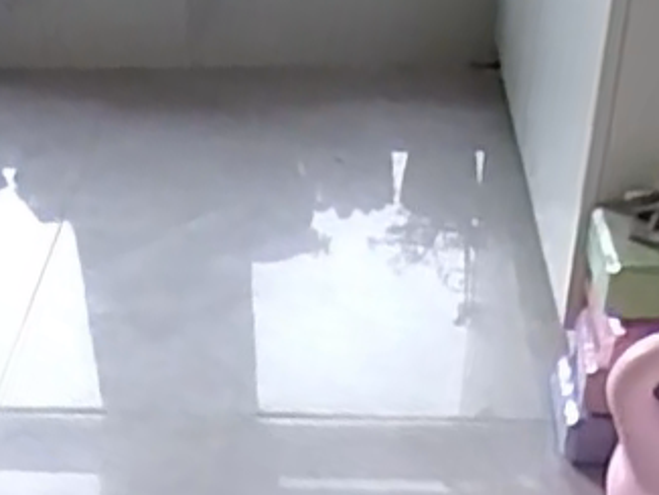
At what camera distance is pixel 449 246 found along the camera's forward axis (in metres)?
2.179

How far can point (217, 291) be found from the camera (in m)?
1.591

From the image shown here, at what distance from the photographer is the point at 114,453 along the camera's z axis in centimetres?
121.9

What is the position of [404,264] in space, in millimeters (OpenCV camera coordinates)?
(142, 34, 2255)

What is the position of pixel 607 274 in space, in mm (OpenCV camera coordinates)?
(258, 27, 1112)

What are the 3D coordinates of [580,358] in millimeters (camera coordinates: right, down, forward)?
(256, 114, 1216)

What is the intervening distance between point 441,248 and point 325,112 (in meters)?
0.487

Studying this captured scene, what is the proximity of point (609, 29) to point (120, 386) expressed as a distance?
3.125 ft

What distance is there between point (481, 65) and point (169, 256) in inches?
24.13

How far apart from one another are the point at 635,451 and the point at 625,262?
0.579 ft

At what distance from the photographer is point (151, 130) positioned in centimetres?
163.5

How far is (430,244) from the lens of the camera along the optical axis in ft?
7.173

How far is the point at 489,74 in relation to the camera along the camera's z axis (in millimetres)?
1876

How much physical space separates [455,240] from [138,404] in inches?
40.61

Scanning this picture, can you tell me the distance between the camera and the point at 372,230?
2.188 meters

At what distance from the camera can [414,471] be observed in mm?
1175

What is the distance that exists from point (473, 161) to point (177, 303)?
2.102 ft

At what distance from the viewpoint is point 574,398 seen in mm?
1237
